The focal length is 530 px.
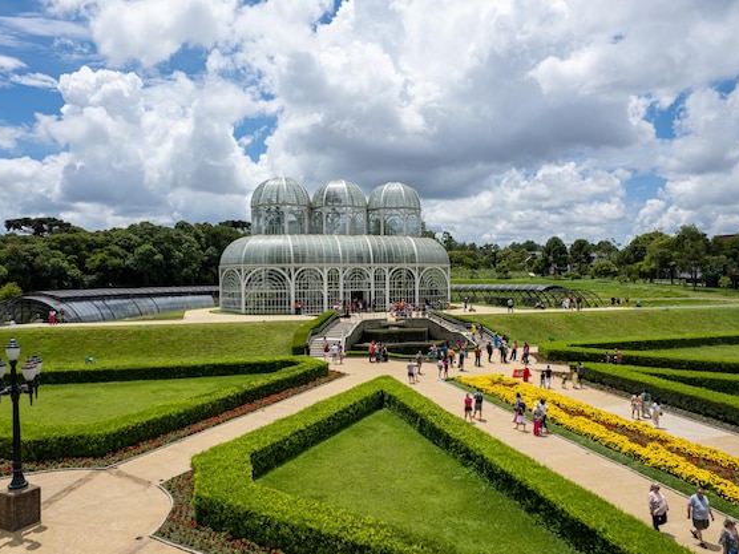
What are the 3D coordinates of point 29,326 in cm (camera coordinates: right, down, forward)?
(-2769, 401, 4210)

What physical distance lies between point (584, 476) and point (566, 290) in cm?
5071

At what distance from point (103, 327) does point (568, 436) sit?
34789 mm

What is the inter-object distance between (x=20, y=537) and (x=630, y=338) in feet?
137

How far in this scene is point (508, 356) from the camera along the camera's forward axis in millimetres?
40151

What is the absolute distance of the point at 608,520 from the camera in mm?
11600

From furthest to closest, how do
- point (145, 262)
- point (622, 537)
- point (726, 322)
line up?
1. point (145, 262)
2. point (726, 322)
3. point (622, 537)

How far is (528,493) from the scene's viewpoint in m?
13.6

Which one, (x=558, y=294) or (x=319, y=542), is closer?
(x=319, y=542)

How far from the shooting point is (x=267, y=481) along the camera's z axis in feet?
50.8

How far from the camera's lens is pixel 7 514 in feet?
40.7

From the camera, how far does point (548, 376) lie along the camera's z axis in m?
29.0

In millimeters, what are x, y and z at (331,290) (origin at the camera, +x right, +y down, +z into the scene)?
(-4038, 1412, 55709)

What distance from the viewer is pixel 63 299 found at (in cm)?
5022

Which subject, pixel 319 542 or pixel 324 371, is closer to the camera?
pixel 319 542

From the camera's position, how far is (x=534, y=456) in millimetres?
17992

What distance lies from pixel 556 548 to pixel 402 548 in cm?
406

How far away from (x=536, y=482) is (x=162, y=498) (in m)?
10.0

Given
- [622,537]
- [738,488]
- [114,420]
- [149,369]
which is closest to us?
[622,537]

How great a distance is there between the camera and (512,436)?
66.6 feet

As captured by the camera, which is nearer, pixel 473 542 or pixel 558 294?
pixel 473 542

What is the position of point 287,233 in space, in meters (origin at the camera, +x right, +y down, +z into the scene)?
(-9.26, -4.95, 59.29)

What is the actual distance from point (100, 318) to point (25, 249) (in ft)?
93.7
